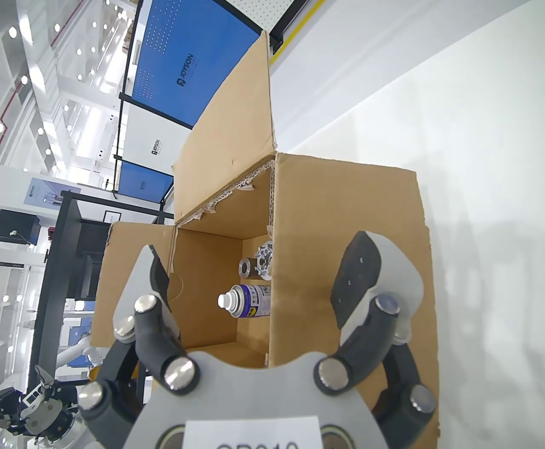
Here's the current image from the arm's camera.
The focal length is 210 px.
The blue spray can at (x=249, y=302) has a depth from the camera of 0.272 metres.
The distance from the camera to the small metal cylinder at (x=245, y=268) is 0.397 metres.
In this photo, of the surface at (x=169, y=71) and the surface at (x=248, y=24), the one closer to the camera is the surface at (x=248, y=24).
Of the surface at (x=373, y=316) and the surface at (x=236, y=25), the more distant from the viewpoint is the surface at (x=236, y=25).
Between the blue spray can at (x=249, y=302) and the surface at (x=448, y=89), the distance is 0.336 metres.
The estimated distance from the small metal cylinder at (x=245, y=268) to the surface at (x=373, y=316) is 0.341 metres.
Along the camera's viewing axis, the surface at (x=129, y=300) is 0.085 metres out.
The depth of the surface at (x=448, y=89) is 0.195 metres.
